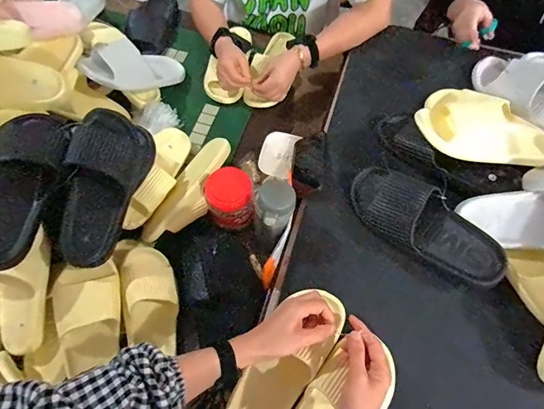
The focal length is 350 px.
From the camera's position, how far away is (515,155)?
62.1cm

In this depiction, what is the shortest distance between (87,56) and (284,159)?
47.8 centimetres

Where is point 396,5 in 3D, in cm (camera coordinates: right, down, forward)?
(72.9, -116.1, 205.5)

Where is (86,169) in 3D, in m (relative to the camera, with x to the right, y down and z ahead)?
(-0.303, -0.058, 0.576)

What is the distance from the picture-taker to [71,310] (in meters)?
0.570

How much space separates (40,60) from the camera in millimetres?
704

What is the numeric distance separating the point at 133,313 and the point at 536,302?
661 millimetres

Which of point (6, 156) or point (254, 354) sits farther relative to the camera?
point (6, 156)

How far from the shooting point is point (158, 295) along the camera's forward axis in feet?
2.087

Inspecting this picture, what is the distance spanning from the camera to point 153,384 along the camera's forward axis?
0.361 m

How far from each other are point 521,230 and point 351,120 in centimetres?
36.3

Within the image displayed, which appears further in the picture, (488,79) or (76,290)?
(488,79)

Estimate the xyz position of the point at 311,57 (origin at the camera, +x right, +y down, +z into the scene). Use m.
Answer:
(0.097, -0.357, 0.856)

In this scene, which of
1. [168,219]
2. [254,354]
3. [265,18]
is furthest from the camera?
[265,18]

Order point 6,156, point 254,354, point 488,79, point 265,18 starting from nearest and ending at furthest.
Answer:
point 254,354 → point 6,156 → point 488,79 → point 265,18

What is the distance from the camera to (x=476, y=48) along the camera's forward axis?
2.544 ft

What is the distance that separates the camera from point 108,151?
60.7 centimetres

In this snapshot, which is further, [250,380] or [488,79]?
[488,79]

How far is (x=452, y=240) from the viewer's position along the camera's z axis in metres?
0.603

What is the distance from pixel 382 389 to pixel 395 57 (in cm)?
70.9

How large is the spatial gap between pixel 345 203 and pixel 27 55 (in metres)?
0.675

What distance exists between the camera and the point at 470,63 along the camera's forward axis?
0.784 m

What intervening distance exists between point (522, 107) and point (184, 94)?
755 mm
